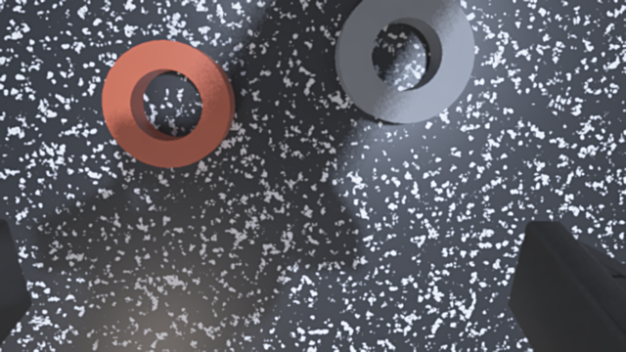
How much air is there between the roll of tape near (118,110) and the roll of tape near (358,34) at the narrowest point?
51 millimeters.

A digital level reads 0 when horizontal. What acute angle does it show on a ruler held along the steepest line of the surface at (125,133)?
0 degrees.

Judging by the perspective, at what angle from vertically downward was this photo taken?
11 degrees.

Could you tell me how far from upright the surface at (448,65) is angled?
90 degrees.

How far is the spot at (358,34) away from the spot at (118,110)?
112 millimeters.

